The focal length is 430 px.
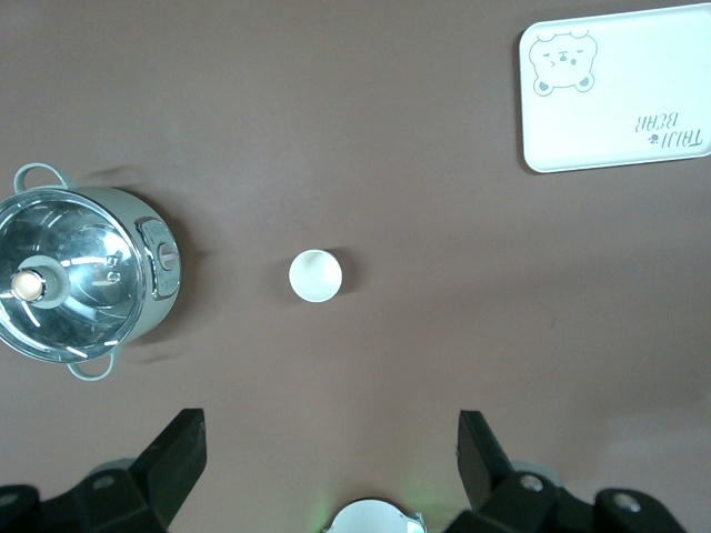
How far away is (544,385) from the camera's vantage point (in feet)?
2.422

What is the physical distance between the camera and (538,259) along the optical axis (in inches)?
27.71

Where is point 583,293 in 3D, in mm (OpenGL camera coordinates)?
(374, -37, -712)

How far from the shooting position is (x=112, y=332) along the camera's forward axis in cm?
63.5

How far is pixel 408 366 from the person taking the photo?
2.416 ft

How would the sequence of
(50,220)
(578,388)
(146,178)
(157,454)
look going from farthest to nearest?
(578,388) → (146,178) → (50,220) → (157,454)

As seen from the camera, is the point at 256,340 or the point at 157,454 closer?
the point at 157,454

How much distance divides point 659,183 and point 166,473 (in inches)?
31.48

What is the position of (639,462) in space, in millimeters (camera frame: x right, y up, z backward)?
(498, -340, -758)

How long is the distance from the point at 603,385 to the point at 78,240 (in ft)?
2.909

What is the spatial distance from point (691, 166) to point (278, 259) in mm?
677

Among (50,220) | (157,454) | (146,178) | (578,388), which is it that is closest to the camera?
(157,454)

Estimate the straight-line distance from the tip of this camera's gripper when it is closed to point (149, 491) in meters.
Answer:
0.068

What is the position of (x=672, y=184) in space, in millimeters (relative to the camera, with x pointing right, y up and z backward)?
(501, 138, -682)

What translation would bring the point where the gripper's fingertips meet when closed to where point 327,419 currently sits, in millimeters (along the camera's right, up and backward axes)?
(-45, -197, -589)

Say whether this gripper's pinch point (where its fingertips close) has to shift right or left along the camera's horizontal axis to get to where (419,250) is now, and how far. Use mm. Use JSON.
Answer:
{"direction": "right", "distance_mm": 109}

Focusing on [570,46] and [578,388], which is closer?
[570,46]

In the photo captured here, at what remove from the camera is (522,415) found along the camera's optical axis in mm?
747

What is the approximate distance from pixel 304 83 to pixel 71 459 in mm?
775

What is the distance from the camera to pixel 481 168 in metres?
0.682

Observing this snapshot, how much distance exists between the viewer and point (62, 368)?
29.34 inches

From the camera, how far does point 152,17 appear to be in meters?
0.654

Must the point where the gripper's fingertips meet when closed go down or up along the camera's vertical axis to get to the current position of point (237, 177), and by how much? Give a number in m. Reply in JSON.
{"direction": "up", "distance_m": 0.214}

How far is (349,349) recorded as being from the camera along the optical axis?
2.405 ft

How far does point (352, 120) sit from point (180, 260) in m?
0.362

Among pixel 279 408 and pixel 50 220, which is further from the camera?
pixel 279 408

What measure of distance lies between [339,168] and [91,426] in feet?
2.077
